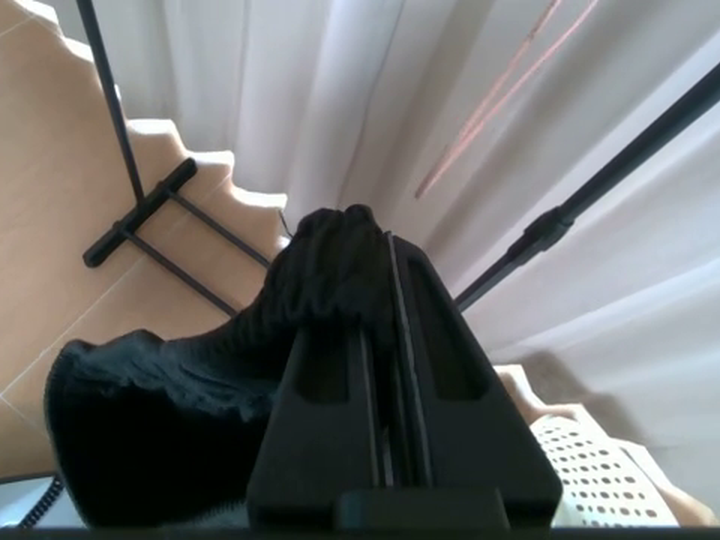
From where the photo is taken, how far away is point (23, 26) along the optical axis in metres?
1.46

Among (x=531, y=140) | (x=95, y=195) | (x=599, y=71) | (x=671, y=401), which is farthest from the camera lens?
(x=95, y=195)

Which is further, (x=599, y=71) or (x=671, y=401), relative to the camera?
(x=671, y=401)

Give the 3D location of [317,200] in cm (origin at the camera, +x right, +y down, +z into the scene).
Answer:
(-10.0, -16.3, 114.3)

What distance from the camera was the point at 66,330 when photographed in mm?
1131

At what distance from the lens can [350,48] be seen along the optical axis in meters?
0.75

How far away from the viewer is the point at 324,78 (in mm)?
787

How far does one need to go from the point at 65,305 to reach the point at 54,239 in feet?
0.61

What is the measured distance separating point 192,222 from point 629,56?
1075 mm

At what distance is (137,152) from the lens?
1371 mm

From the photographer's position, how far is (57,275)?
1.18m

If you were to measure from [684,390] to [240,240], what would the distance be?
1076 millimetres

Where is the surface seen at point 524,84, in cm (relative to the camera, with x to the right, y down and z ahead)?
(24.0, -27.1, 72.1)

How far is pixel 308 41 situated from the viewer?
2.826 feet

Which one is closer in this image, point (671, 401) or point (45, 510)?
point (45, 510)

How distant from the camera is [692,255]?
0.73 meters

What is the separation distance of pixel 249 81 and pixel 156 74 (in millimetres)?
383

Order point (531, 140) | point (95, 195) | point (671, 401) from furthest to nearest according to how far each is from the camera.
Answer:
1. point (95, 195)
2. point (671, 401)
3. point (531, 140)

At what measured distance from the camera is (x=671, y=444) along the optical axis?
1.19m

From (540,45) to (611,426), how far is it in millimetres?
1025

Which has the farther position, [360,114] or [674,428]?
[674,428]

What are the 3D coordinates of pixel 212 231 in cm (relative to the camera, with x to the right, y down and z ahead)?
(-40.6, -10.5, 132.2)

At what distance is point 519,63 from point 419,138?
0.764ft
